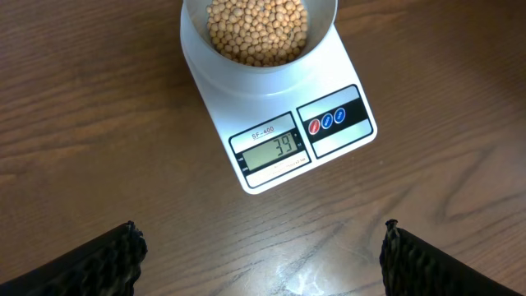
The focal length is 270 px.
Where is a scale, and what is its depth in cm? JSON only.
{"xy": [291, 114], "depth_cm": 26.3}
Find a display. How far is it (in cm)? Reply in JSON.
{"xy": [278, 147], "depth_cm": 26.3}
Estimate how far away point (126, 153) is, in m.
0.268
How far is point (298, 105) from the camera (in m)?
0.263
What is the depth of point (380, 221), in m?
0.285
